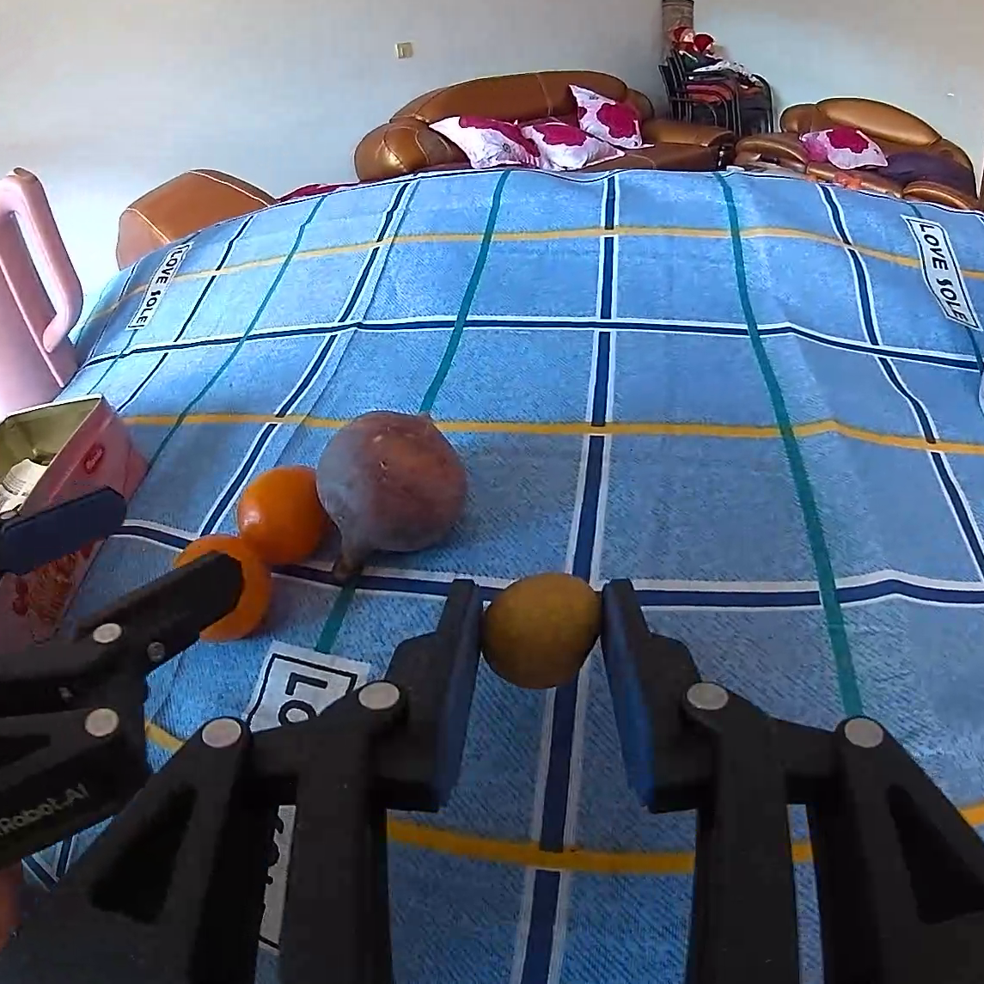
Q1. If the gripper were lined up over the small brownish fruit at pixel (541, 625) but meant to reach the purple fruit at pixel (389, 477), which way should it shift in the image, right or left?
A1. left

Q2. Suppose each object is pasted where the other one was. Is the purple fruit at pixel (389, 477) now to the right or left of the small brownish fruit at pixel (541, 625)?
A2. right

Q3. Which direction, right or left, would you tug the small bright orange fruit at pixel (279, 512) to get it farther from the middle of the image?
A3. left

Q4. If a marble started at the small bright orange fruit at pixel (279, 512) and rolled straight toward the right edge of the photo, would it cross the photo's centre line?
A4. yes

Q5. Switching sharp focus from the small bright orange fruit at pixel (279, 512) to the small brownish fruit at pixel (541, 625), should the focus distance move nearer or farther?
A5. nearer

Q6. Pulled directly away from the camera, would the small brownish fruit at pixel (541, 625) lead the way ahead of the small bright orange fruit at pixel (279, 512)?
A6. no

